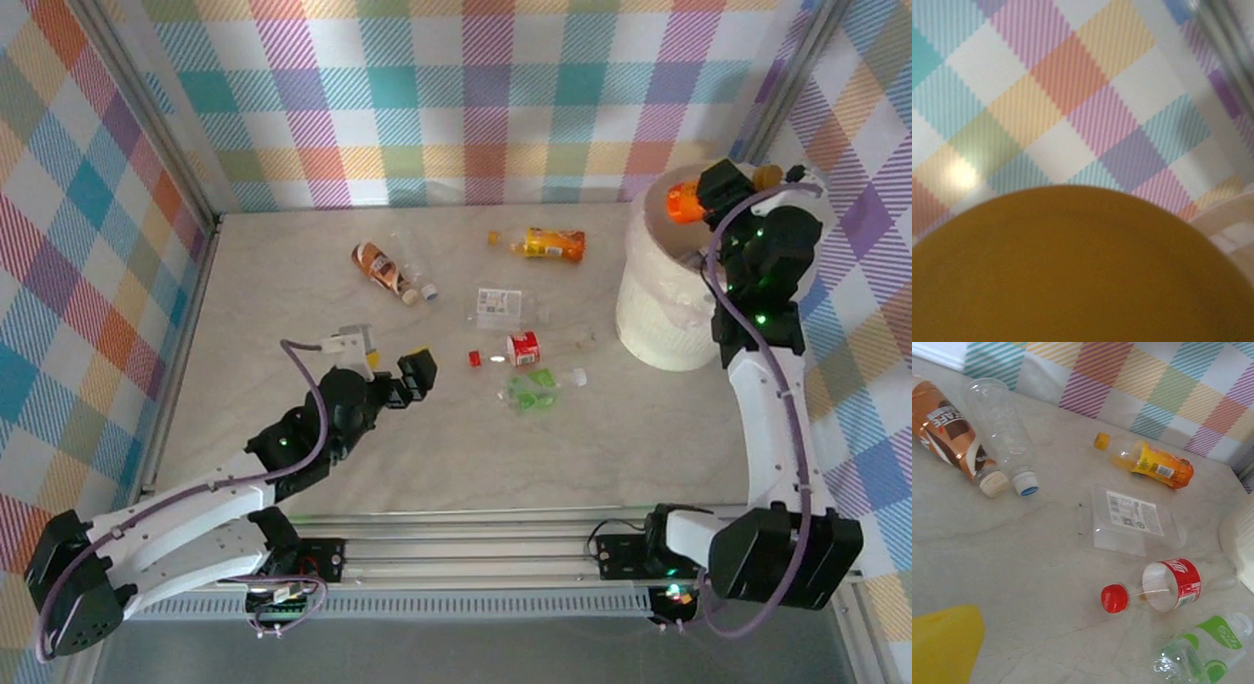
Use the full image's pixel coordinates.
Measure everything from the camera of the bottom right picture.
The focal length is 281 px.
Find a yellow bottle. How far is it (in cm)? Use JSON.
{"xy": [1149, 464], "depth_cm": 52.2}
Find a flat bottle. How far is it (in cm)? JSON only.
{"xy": [1128, 516], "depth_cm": 38.1}
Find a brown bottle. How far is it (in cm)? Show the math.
Pixel: (939, 424)
Edges: (932, 451), (965, 419)
Size in pixels = sqrt((965 - 932)^2 + (451 - 419)^2) = 46 px
Real size: about 5.4 cm
Depth = focal length * real size / size in pixels = 281 * 5.4 / 46 = 33.0 cm
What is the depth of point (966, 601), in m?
0.26
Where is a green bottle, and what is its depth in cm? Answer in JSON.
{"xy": [1204, 648], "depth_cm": 29.3}
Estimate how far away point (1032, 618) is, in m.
0.28
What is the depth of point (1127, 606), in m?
0.31
